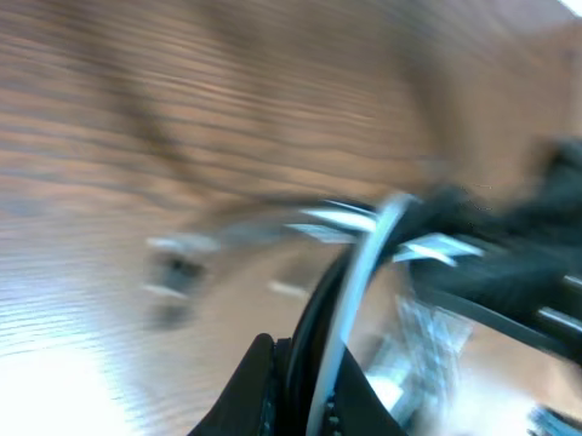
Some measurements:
Judging by eye, the spot at pixel 420,279 is 14 cm from the camera.
Of the two, the spot at pixel 135,200 and the spot at pixel 275,87, the farther is the spot at pixel 275,87.
Of the spot at pixel 572,213 and the spot at pixel 546,18, the one sitting further away is the spot at pixel 546,18.
The 3D distance between the spot at pixel 420,279 and the spot at pixel 572,213 comes to 6 cm.
The distance between the lens and the spot at pixel 129,34 is 25 cm.
